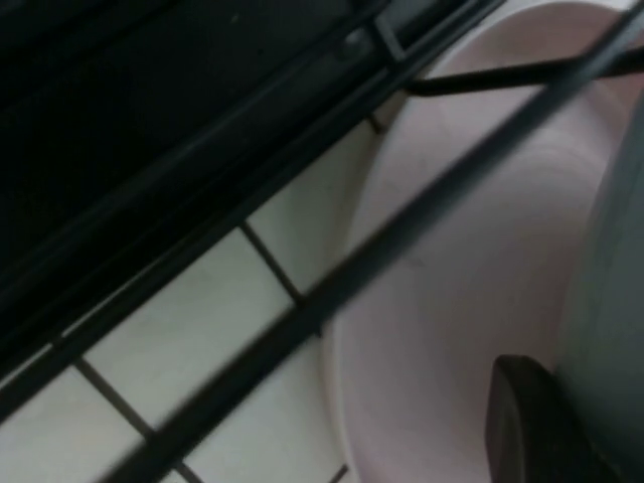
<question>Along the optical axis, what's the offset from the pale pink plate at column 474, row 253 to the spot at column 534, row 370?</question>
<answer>Roughly -10.6 cm.</answer>
